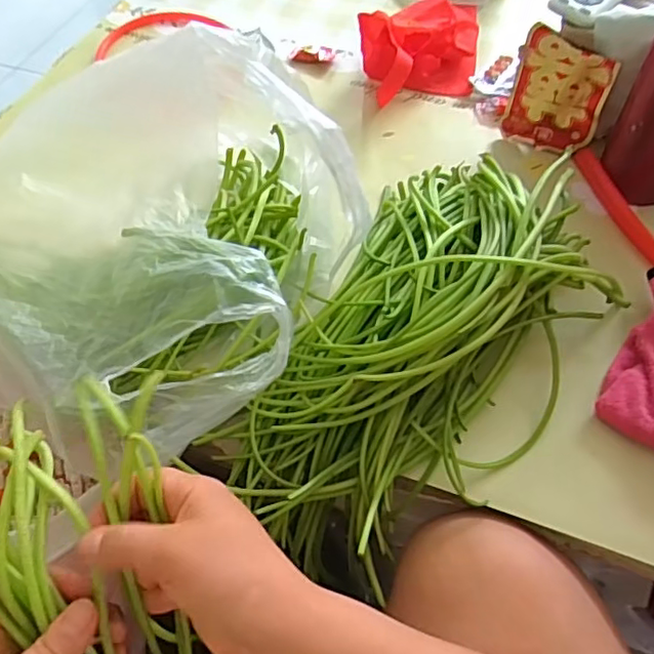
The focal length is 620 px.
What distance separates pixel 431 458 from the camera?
1.399ft

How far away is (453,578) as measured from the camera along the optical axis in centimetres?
38.4

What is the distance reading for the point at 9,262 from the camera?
0.508 m

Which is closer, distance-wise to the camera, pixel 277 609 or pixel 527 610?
pixel 277 609

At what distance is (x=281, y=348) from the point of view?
42.0 cm

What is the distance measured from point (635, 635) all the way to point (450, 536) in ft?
0.990

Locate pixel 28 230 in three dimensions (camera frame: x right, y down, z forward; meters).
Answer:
(-0.254, -0.082, 0.527)

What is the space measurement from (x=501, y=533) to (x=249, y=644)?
0.183m

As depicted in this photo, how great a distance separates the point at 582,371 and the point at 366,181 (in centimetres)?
26.8

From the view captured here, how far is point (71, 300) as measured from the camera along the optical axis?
1.482ft

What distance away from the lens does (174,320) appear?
16.10 inches

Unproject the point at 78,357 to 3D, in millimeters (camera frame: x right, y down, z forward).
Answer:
(-171, 21, 425)

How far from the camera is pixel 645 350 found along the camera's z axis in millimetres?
450

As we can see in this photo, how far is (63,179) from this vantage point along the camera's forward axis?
0.531 meters

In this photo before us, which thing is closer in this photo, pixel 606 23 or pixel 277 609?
pixel 277 609

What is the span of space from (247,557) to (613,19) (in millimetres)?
521

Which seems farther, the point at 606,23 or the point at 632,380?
the point at 606,23

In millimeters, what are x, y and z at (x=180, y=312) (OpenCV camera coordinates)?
(-96, -10, 408)

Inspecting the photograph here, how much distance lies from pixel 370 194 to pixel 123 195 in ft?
0.753

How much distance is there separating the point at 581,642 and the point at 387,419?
173 mm

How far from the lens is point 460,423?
0.431m

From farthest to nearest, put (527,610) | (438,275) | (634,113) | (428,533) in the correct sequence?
(634,113) > (438,275) > (428,533) > (527,610)

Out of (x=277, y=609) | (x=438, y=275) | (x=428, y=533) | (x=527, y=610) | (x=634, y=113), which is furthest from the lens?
(x=634, y=113)
